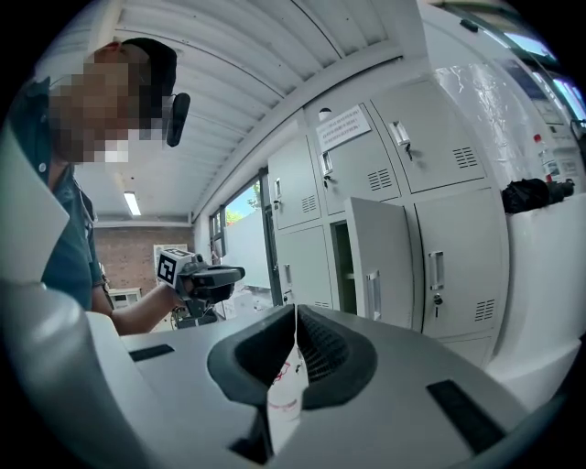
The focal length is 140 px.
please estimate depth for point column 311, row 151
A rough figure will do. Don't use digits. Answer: Five hundred eighty-six millimetres.
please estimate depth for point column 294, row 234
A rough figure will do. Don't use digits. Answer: Six hundred fifty-seven millimetres.
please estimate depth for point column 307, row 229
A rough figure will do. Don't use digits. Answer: Six hundred eight millimetres.
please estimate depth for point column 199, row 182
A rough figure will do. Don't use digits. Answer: Two thousand four hundred sixty-three millimetres.
